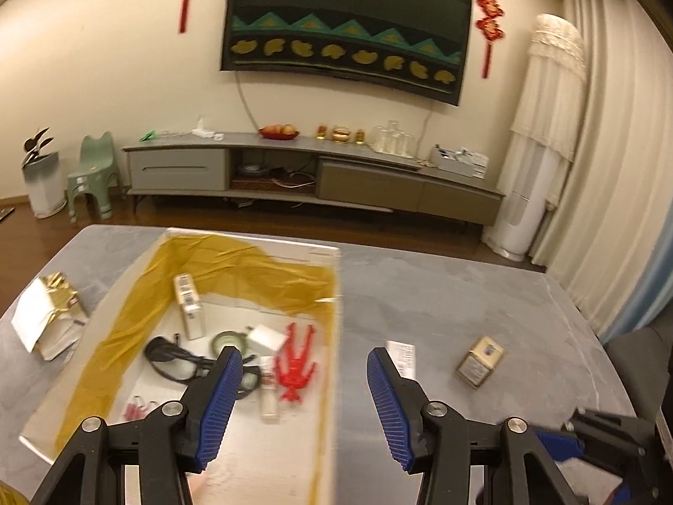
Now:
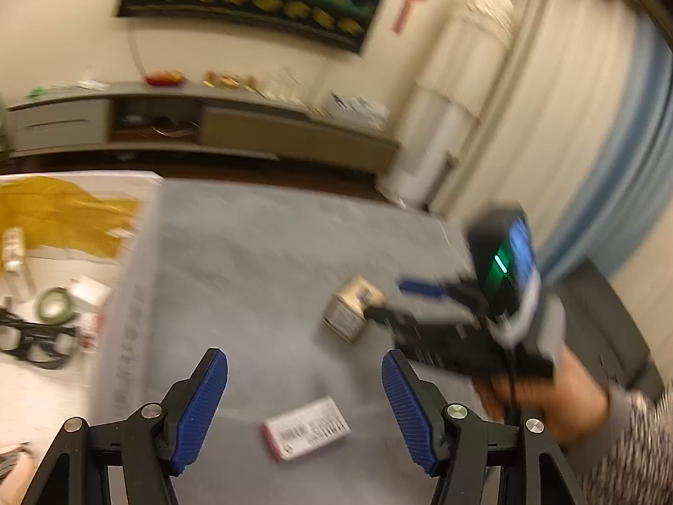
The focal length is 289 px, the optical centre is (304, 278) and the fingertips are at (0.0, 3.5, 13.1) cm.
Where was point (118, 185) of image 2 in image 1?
[303, 254]
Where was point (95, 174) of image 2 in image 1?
[276, 240]
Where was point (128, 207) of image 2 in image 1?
[311, 272]
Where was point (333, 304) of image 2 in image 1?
[466, 358]
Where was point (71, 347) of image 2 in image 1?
[254, 383]
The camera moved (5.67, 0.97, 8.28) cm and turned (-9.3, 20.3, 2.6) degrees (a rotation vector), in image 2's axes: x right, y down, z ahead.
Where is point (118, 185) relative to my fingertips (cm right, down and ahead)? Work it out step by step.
Match in image 1: (303, 254)
Lens distortion: too large to triangulate
Depth ≈ 22.8 cm
Right of the camera ≈ -18.1 cm
Down from the camera ≈ -9.0 cm
From the fingertips = (right, down, depth) - fingertips = (-18.1, -9.0, 22.8) - (0.0, 3.5, 13.1) = (-18.1, -12.5, 9.7) cm
Would the fingertips close on that exact spot? no
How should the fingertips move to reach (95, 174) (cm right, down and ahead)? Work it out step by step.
Match in image 1: (276, 240)
Lens distortion: too large to triangulate
Depth ≈ 21.2 cm
Right of the camera ≈ -20.2 cm
Down from the camera ≈ -10.1 cm
From the fingertips = (right, down, depth) - fingertips = (-20.2, -10.1, 21.2) - (0.0, 3.5, 13.1) = (-20.2, -13.6, 8.1) cm
Would the fingertips close on that exact spot? no
